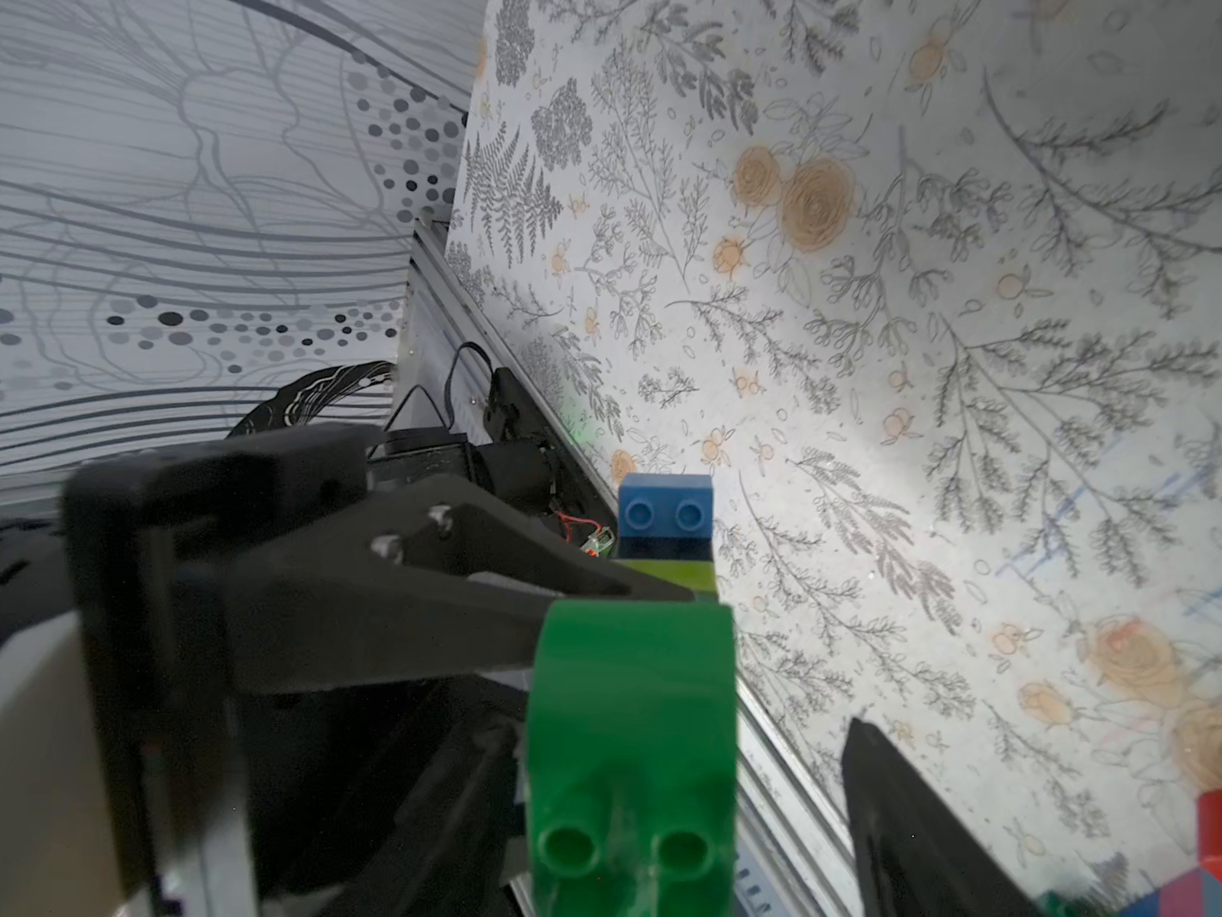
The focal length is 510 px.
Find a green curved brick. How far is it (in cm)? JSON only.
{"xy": [648, 724], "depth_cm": 7.0}
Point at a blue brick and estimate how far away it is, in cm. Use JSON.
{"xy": [664, 501], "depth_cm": 15.3}
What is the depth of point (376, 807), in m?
0.11
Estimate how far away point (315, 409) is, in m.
0.65
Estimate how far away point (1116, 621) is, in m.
0.20
